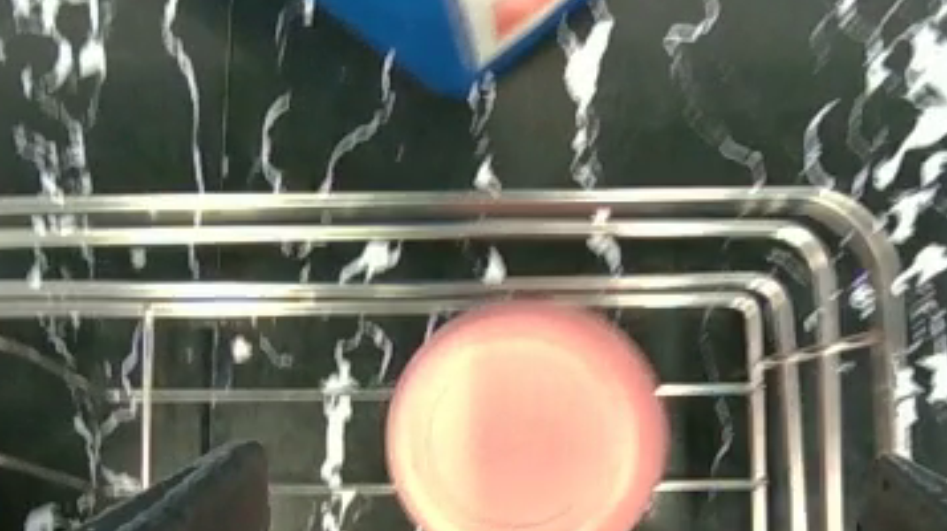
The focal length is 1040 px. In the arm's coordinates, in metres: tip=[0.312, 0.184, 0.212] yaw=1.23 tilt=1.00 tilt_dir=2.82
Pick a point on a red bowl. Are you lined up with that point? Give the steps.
Red bowl: at (529, 418)
Where the gripper would land if it went straight down: (567, 477)
Error right in the image ≈ -0.008 m
Error up in the image ≈ 0.012 m
Image right, in the arm's axes = (cos(yaw), sin(yaw)) = (cos(1.23), sin(1.23)) = (0.334, 0.942)
Image up, in the arm's axes = (-sin(yaw), cos(yaw)) = (-0.942, 0.334)
Move = error right × image right + error up × image up = -0.008 × (0.334, 0.942) + 0.012 × (-0.942, 0.334) = (-0.014, -0.004) m
Goal = tip + move = (0.312, 0.184) + (-0.014, -0.004) = (0.298, 0.180) m
Length of the move = √((-0.014)² + (-0.004)²) = 0.015 m
Lined up (within 0.02 m)? 0.015 < 0.02, so yes
